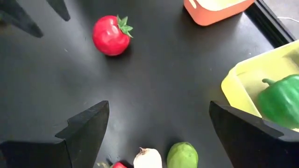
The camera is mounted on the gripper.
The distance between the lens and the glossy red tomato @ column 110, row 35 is 10 inches.
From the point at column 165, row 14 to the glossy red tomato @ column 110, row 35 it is 6 inches.
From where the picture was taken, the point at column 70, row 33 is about 13 inches away.
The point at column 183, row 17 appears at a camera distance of 13 inches.
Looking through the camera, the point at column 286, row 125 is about 9 inches away.
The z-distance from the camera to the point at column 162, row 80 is 12 inches.
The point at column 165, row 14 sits 13 inches from the camera.
